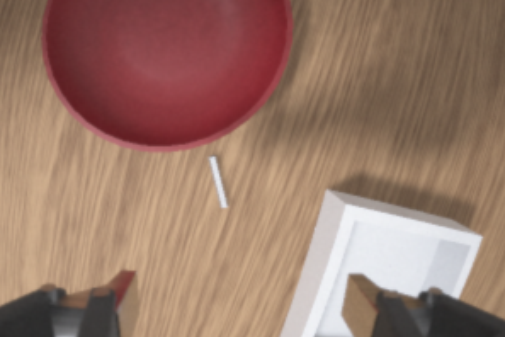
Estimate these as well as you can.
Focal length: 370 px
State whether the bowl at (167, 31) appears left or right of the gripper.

That's left.

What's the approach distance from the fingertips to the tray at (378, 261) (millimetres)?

The tray at (378, 261): 111 millimetres.

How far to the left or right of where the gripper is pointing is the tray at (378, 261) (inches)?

Roughly 4.0 inches right for the tray at (378, 261).

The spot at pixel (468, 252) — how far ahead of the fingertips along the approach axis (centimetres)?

The spot at pixel (468, 252) is 7.7 centimetres ahead.

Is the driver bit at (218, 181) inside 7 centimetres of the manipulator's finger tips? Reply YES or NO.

NO

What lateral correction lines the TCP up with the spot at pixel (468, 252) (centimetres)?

Something like 15.0 centimetres right.

